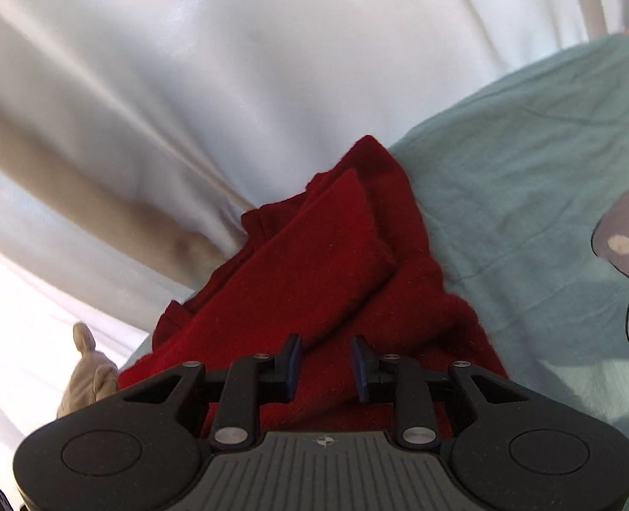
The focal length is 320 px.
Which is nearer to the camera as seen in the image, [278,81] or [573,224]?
[573,224]

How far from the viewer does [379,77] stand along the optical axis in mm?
259

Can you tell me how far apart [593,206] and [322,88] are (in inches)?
9.33

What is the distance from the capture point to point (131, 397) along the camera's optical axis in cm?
6.7

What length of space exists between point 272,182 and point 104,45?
231 mm

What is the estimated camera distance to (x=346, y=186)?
225 millimetres

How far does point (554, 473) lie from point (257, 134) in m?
0.317

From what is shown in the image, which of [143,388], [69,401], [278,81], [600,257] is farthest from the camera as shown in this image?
[69,401]

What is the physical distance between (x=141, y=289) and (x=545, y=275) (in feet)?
1.620

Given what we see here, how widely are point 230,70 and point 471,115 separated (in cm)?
21.2

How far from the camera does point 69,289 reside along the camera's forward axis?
17.04 inches

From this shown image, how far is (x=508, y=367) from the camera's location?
128 mm

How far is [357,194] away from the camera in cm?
21.2

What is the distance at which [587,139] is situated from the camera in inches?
5.92

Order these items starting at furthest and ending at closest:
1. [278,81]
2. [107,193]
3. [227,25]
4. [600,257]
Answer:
1. [107,193]
2. [278,81]
3. [227,25]
4. [600,257]

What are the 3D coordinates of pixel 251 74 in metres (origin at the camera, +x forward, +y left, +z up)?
(0.249, 0.057, 0.160)

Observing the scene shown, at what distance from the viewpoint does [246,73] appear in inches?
9.76

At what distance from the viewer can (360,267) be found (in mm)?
168

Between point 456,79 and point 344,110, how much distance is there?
0.117 metres

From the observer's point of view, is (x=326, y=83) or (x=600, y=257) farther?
(x=326, y=83)

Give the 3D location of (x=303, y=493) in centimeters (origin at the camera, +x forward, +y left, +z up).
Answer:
(4.1, 0.2, -3.8)

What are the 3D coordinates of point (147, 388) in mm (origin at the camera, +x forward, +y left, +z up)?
(72, 45, -35)

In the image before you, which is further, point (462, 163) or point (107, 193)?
point (107, 193)
